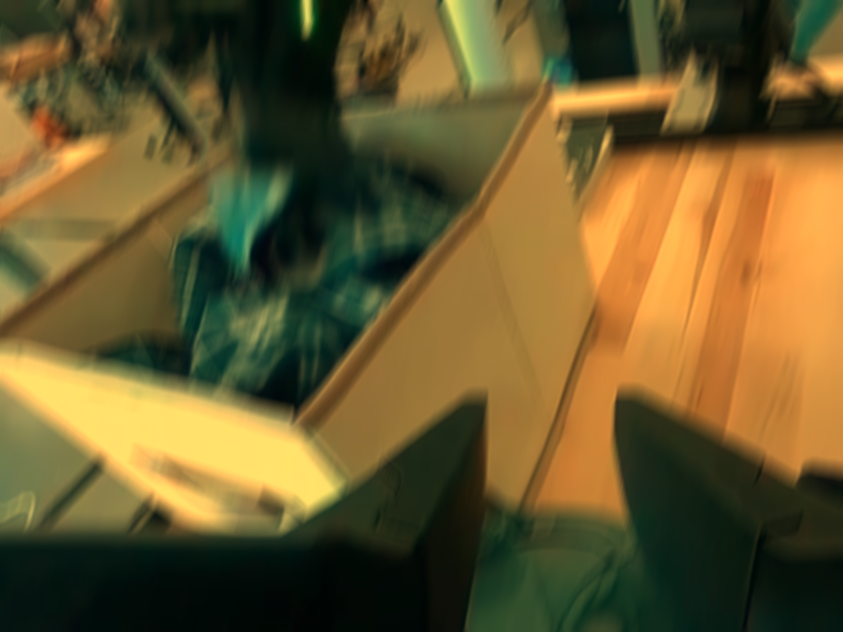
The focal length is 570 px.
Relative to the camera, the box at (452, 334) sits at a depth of thirty centimetres.
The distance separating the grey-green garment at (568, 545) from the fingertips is nineteen centimetres.
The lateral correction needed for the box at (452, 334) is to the left.
